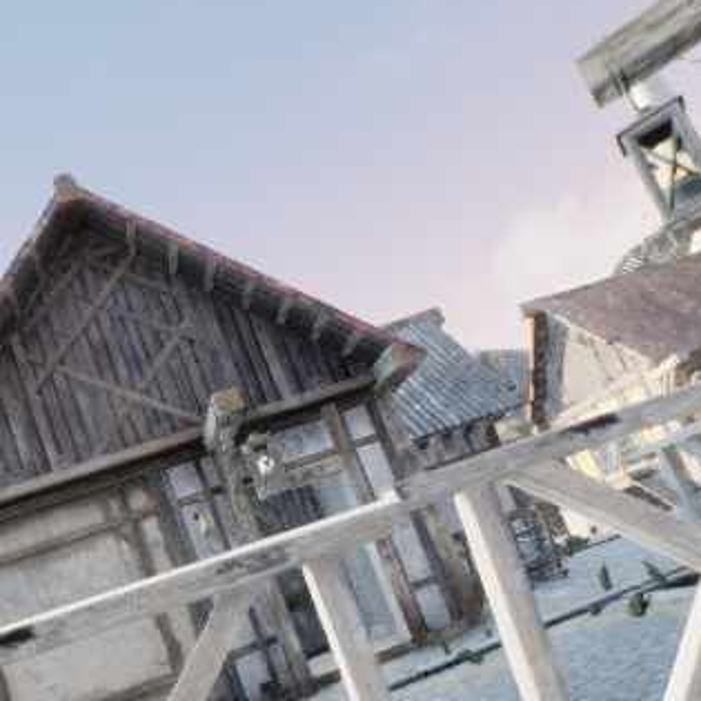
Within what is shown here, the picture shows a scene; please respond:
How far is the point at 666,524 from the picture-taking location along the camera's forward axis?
2.06 meters

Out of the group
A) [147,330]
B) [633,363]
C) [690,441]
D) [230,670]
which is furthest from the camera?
[633,363]

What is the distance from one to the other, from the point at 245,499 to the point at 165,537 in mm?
990

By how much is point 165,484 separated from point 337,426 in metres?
2.11

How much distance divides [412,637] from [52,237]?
5.93m

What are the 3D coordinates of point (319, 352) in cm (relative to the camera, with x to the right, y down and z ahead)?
(-41, 6, 847)

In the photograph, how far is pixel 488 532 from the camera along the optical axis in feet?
6.31

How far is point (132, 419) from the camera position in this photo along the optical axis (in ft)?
24.9

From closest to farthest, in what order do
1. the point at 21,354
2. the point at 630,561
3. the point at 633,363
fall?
1. the point at 21,354
2. the point at 630,561
3. the point at 633,363

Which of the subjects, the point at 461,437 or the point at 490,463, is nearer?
the point at 490,463

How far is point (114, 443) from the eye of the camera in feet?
24.4

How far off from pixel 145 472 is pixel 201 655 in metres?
6.32

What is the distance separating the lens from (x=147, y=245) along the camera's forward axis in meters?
8.11

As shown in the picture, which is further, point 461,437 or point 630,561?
point 461,437

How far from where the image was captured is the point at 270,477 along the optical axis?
21.0 feet

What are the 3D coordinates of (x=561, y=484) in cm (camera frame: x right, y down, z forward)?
(57, 38, 203)

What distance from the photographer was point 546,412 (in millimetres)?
20510

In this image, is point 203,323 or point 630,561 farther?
point 630,561

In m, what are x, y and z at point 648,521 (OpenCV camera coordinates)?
(0.81, 0.49, 2.05)

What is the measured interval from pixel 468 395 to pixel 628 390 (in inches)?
193

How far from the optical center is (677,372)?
1695 cm

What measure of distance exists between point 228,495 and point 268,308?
86.7 inches

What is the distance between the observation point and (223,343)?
322 inches
